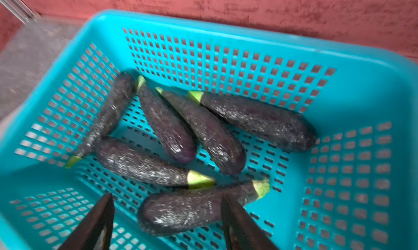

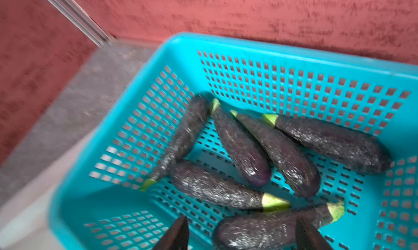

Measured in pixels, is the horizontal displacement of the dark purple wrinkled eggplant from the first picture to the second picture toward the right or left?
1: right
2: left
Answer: 1
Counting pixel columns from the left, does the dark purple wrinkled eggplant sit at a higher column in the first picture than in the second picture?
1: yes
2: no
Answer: 2
